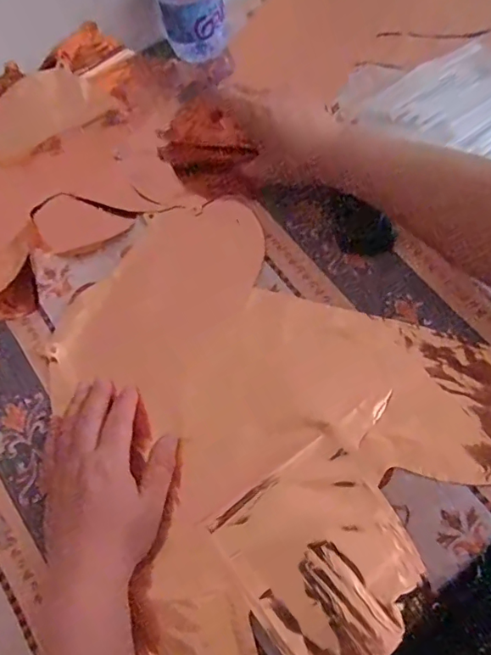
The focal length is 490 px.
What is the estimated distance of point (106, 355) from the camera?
420 millimetres

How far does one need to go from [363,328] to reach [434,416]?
93 millimetres

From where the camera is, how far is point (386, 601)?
0.986ft

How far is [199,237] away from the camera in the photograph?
18.21 inches

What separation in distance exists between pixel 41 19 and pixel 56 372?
1.801 feet

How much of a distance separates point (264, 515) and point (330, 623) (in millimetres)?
85

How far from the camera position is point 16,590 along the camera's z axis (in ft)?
1.117

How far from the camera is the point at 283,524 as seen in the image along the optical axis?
0.335 m

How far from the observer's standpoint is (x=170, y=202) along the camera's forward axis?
490 millimetres

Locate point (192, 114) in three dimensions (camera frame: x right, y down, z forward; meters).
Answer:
(-0.048, -0.200, 0.509)

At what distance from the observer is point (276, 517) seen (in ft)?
1.109

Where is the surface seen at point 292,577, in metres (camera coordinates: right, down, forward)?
(0.032, 0.174, 0.314)

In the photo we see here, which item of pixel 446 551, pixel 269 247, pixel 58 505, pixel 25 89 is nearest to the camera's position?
pixel 446 551

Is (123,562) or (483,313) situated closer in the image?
(123,562)

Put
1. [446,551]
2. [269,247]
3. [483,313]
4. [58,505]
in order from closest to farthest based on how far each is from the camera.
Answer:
1. [446,551]
2. [58,505]
3. [483,313]
4. [269,247]

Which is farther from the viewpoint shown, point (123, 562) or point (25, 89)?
point (25, 89)

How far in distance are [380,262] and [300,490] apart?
212 millimetres

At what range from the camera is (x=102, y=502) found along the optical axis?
0.337 metres

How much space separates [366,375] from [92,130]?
38.2 cm

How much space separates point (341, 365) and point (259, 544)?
0.153 m

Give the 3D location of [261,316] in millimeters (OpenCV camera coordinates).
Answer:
(15, -7, 418)

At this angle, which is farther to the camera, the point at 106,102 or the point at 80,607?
the point at 106,102

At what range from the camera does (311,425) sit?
36.5 centimetres
